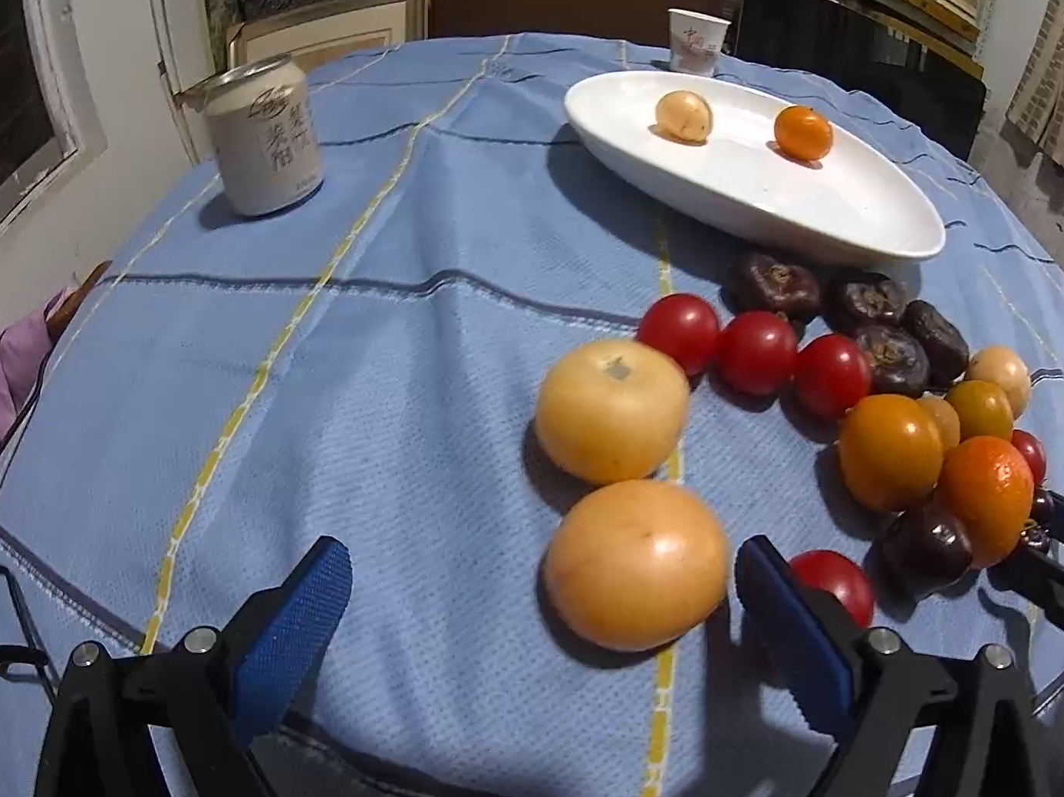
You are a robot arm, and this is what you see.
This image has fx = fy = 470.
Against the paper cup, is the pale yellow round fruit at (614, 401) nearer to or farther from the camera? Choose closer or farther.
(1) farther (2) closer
(2)

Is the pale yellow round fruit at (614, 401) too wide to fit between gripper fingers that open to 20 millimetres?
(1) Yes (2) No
(1)

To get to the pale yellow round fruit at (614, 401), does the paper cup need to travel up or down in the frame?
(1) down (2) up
(1)

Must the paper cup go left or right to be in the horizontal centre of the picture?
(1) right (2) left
(2)

